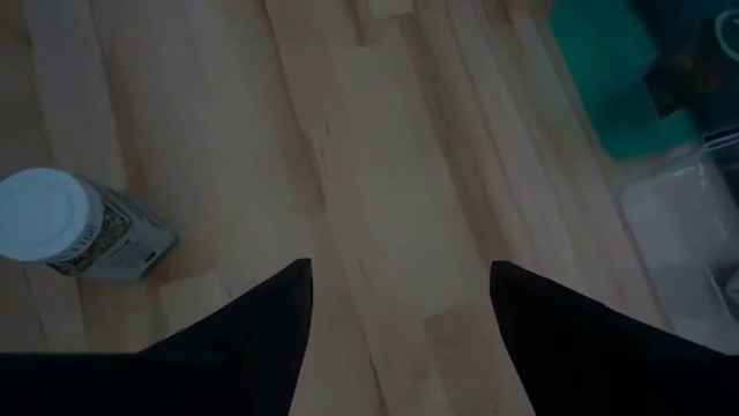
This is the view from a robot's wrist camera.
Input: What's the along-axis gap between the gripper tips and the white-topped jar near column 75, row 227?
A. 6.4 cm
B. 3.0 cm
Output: A.
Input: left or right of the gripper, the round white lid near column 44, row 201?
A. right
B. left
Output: B.
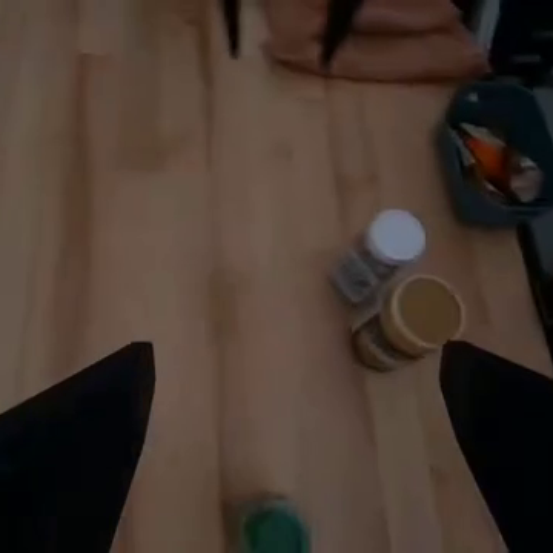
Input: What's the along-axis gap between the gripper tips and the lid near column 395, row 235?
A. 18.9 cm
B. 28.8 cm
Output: B.
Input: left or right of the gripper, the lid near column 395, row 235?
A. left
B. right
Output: B.
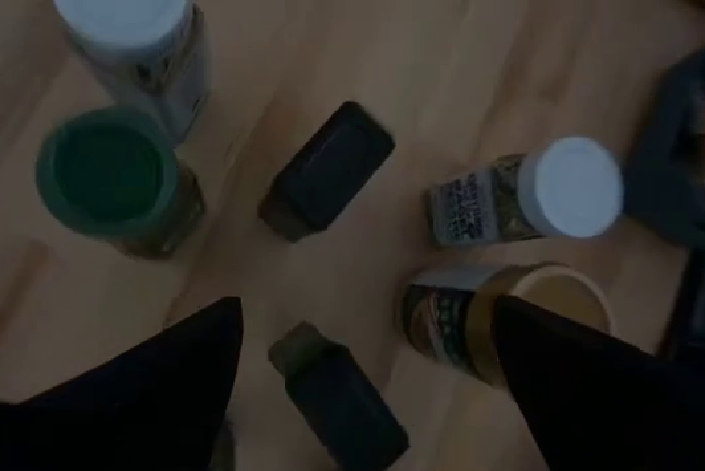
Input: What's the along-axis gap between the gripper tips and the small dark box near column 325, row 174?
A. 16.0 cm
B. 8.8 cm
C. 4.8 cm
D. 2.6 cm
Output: B.
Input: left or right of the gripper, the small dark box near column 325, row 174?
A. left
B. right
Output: A.
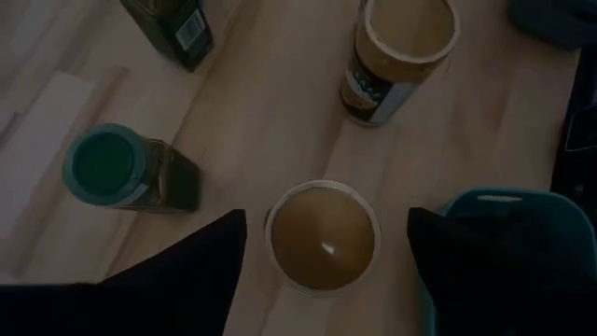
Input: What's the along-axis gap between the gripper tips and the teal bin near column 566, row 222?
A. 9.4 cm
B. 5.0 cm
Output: A.
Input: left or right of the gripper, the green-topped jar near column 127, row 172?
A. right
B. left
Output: B.
